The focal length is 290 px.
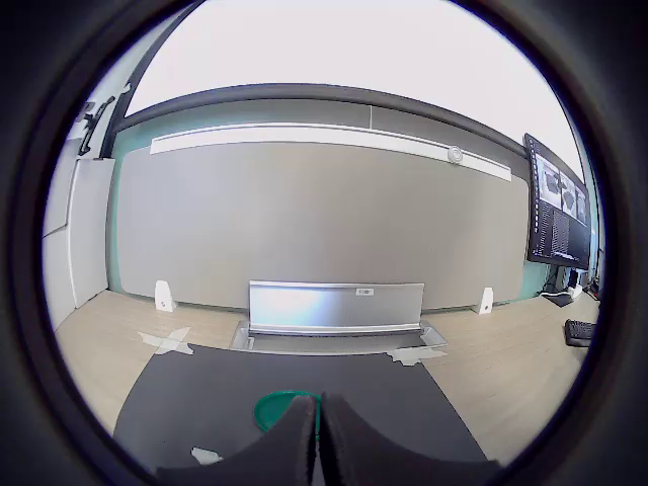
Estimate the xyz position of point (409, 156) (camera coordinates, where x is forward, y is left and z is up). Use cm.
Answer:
(44.9, -14.1, 16.2)

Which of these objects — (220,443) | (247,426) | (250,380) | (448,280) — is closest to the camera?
(220,443)

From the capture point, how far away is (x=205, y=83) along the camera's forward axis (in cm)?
40.6

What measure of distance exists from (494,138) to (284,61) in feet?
1.52

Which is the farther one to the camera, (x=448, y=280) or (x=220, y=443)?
(x=448, y=280)

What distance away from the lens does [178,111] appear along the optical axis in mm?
431

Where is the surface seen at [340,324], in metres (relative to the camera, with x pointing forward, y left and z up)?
(0.486, -0.024, -0.127)

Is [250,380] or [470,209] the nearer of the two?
[250,380]

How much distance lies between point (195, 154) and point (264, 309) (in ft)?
0.98

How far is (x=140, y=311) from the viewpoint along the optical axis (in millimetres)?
424

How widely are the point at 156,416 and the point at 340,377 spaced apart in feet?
0.85

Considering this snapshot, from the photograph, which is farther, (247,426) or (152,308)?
(152,308)

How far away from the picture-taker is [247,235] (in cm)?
46.3

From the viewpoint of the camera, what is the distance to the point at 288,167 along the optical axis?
1.451 ft

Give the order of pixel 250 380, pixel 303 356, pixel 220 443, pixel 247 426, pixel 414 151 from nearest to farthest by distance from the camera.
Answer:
pixel 220 443, pixel 247 426, pixel 250 380, pixel 303 356, pixel 414 151

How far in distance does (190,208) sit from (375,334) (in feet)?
1.29

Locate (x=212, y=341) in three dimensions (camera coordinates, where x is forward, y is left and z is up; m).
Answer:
(0.388, 0.177, -0.140)

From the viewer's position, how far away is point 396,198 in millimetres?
465

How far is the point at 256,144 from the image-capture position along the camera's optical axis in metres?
0.43

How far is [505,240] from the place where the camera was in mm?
500

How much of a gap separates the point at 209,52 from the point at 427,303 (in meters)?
0.72

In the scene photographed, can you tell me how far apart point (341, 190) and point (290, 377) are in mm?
295

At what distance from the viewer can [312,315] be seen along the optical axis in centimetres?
48.0
